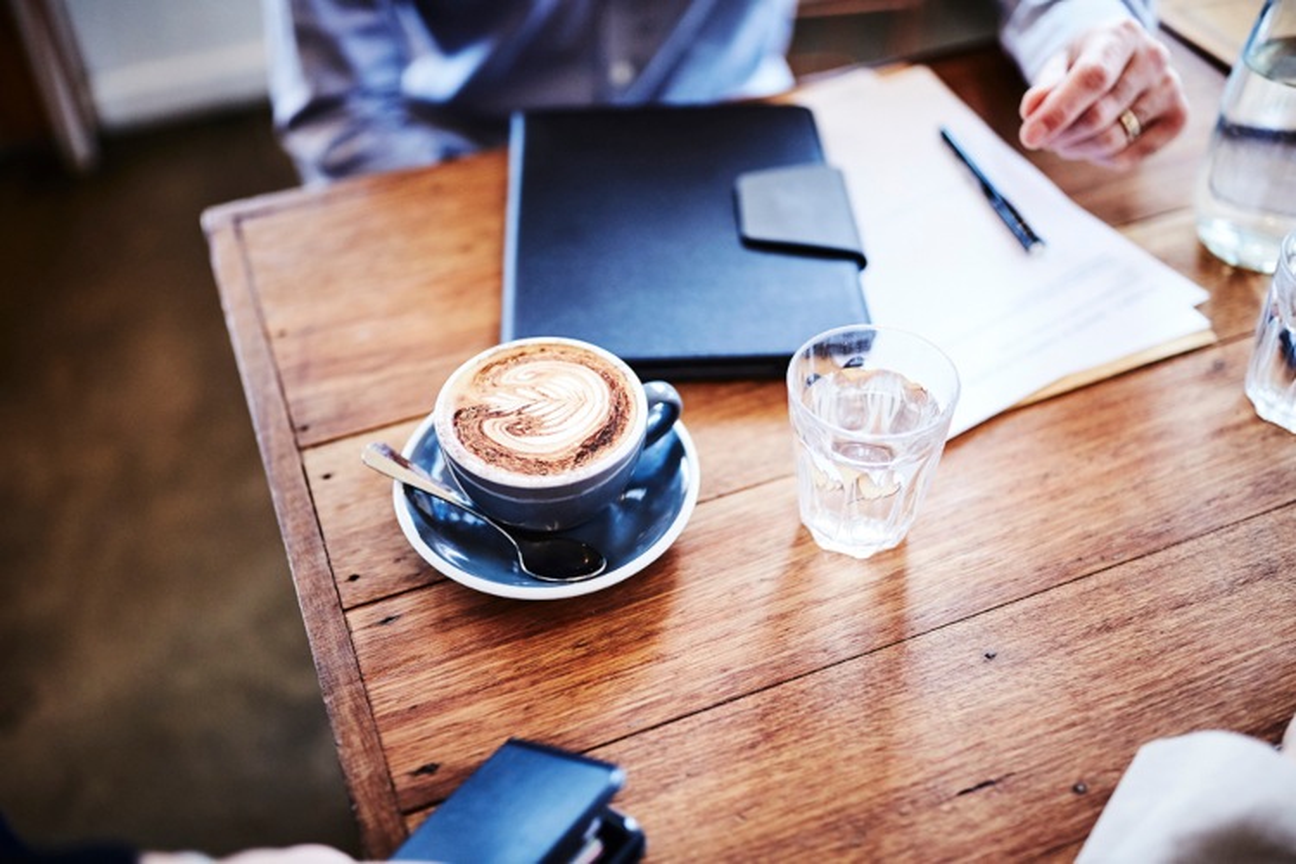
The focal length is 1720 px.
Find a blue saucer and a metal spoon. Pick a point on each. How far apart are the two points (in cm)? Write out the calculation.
Blue saucer: at (607, 531), depth ≈ 84.7 cm
Metal spoon: at (527, 548), depth ≈ 83.5 cm
Offset across the image ≈ 3.9 cm
Depth offset = 84.7 − 83.5 = 1.2 cm
Distance = √(offset across the image² + depth offset²) = √(3.9² + 1.2²) = 4.1 cm
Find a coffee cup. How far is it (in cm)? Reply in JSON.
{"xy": [548, 429], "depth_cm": 82.9}
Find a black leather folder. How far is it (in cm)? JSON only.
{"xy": [678, 235], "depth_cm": 100.0}
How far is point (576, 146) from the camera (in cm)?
107.3
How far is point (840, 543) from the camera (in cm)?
85.1
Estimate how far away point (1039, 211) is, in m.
1.036
